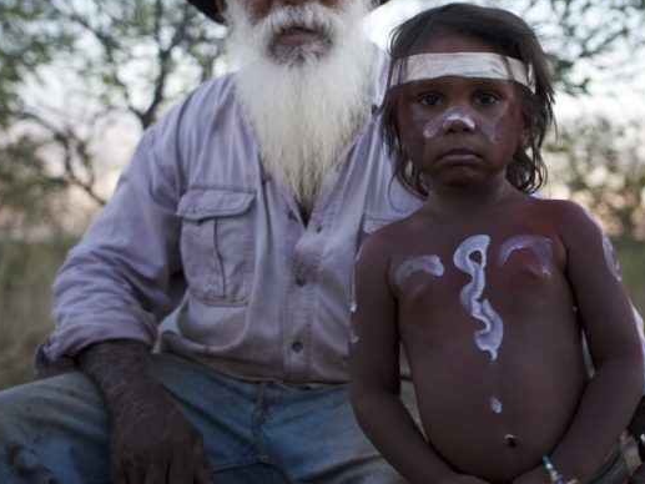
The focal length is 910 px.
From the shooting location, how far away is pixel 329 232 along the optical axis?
8.11 ft

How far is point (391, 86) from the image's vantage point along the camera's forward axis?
1.96 metres

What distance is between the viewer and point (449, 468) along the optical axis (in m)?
1.74

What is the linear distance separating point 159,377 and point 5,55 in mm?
1936

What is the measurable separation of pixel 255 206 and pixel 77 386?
25.6 inches

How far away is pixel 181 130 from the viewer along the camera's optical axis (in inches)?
109

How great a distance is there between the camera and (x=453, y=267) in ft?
5.97

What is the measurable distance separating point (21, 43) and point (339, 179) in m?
2.06

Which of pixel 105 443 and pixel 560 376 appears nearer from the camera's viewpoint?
pixel 560 376

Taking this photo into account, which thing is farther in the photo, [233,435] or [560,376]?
[233,435]

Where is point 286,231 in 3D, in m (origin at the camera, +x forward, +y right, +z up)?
(2.54, -0.10, 0.03)

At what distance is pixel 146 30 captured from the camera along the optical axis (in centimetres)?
398

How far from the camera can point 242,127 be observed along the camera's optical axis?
2743 mm

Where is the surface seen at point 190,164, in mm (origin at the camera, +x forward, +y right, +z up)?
(2725, -387, 232)

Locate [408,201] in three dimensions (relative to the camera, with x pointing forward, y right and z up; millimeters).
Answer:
(2409, 229, 108)

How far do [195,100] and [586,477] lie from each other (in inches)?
67.1

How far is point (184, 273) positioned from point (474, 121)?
49.3 inches

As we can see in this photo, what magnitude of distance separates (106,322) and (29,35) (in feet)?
6.56

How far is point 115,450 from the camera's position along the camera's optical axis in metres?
2.17

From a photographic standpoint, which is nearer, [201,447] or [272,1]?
[201,447]

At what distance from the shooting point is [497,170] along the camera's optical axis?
6.10ft

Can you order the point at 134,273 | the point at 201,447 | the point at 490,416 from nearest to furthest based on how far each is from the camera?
the point at 490,416, the point at 201,447, the point at 134,273

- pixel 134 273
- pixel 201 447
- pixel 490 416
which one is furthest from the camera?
pixel 134 273
